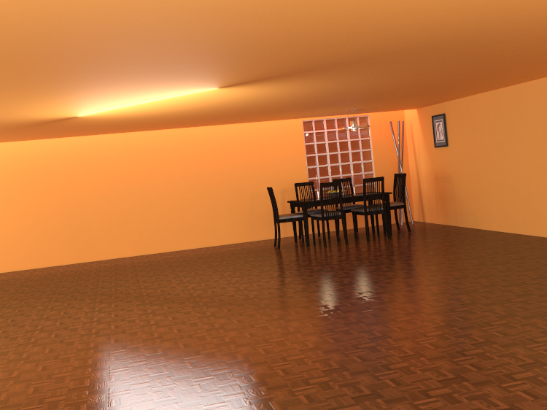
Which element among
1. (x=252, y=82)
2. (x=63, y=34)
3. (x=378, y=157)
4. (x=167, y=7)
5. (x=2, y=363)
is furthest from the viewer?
(x=378, y=157)

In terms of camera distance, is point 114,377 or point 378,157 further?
point 378,157

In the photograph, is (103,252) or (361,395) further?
(103,252)

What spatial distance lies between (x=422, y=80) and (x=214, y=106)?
2.02 metres

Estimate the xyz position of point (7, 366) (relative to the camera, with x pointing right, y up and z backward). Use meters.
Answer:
(-1.62, -0.98, -3.99)

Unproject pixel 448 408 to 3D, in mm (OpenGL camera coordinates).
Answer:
(717, -829, -2680)

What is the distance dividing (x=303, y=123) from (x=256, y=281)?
4.15 m

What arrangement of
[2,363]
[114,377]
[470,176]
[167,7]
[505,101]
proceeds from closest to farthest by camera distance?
[167,7] → [114,377] → [2,363] → [505,101] → [470,176]

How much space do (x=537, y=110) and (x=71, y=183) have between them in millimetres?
6019

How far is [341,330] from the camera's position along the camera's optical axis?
4.05 meters

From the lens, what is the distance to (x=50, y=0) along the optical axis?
2.26 m

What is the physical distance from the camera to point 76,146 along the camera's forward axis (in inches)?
351

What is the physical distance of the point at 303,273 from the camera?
6.28m

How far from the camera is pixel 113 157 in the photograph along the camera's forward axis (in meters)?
9.05

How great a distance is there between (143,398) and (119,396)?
144 mm

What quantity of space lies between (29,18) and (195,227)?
22.9 feet

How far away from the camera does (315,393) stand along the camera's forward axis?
3.00m

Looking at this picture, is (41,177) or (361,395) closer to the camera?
(361,395)

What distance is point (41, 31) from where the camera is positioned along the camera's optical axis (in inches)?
106

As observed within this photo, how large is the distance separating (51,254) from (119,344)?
16.6 ft

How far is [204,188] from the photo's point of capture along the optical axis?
9.37 metres

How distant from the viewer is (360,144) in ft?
32.6

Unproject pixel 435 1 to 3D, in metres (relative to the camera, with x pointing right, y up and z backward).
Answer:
(0.72, 0.91, -2.85)
